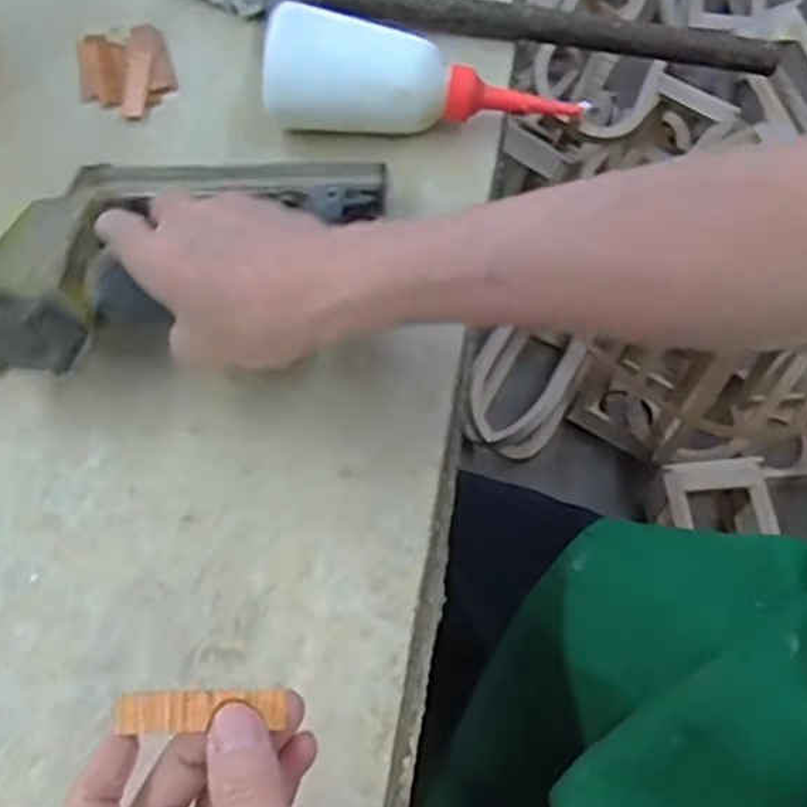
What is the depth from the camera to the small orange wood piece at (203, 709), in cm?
27.9
